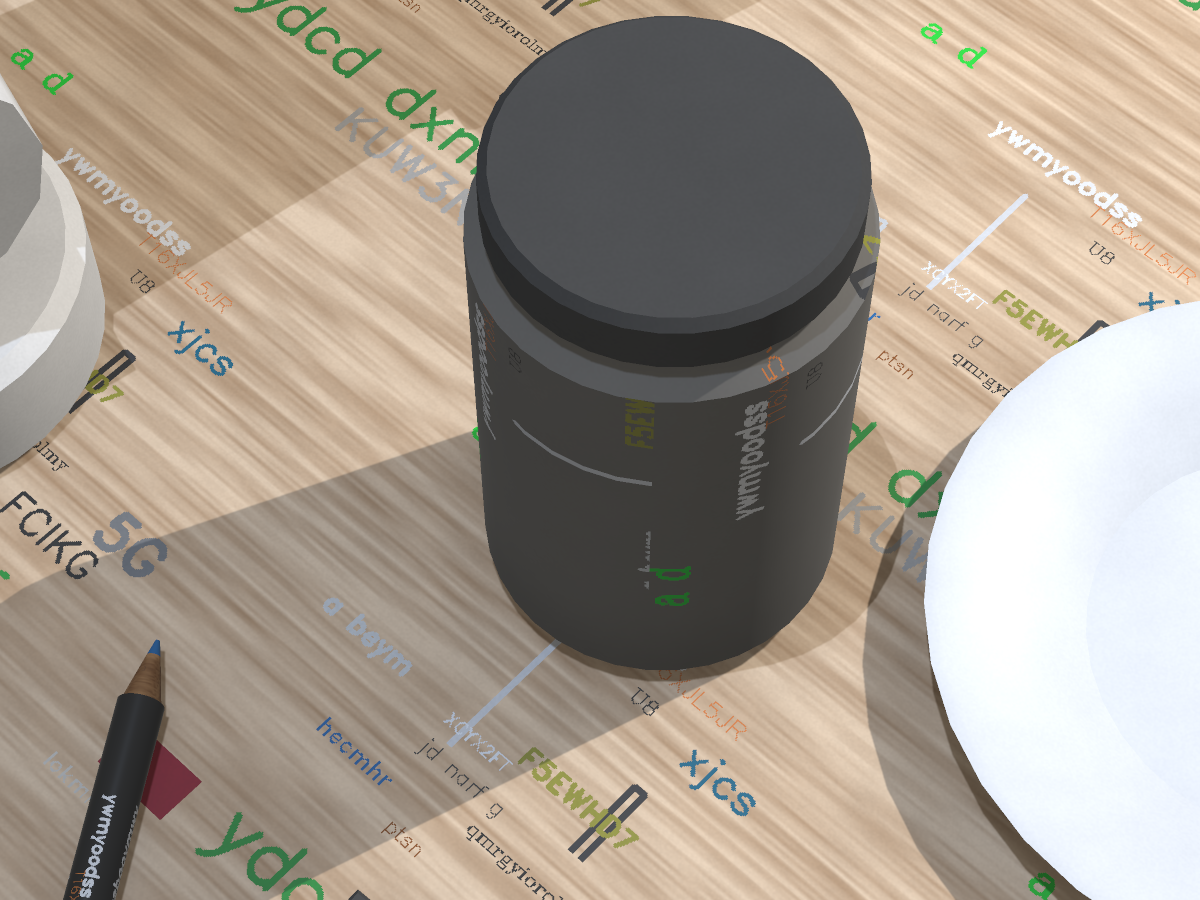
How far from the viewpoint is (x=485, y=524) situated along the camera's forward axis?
59.4cm

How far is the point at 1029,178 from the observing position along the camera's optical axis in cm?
65.4

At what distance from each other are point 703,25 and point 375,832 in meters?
0.186

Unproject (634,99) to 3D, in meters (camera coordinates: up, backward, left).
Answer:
(0.065, -0.494, -0.006)

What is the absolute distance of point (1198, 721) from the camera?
0.573 m

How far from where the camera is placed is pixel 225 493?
608 millimetres

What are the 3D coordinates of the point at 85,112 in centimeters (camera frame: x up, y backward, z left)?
(8.5, -66.5, 12.9)

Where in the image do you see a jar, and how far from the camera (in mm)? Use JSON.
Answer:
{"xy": [667, 335], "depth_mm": 470}

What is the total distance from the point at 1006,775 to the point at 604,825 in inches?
3.38

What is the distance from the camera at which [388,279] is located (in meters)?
0.638

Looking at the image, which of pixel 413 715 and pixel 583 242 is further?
pixel 413 715

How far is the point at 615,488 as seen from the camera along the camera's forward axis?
1.682 ft

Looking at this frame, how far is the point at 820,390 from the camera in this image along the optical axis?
0.501 meters

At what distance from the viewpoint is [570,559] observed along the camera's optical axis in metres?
0.546

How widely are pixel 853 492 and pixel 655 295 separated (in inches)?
5.88

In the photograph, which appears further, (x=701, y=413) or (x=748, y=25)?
(x=748, y=25)

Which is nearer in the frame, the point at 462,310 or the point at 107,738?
the point at 107,738

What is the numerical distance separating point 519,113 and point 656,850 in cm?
16.6
